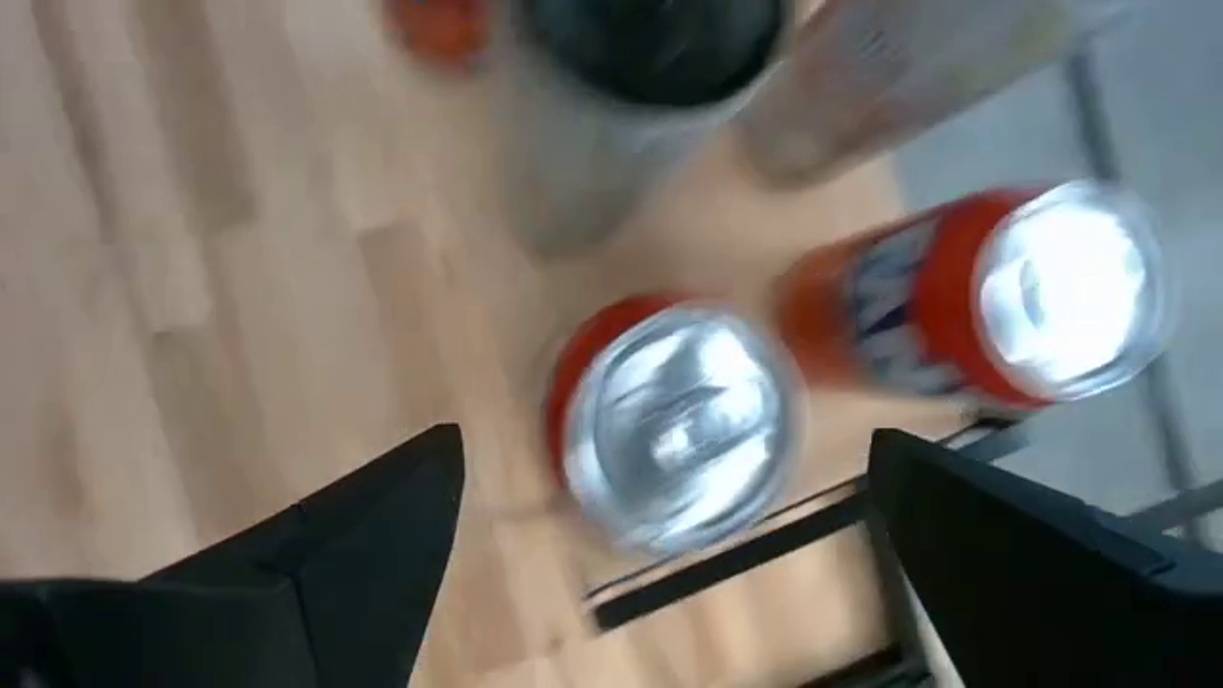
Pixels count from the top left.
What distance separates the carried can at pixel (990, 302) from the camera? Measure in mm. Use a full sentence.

In camera coordinates, the carried can at pixel (990, 302) has a depth of 159 mm.

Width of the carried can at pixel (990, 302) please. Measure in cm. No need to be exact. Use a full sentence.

The carried can at pixel (990, 302) is roughly 6 cm across.

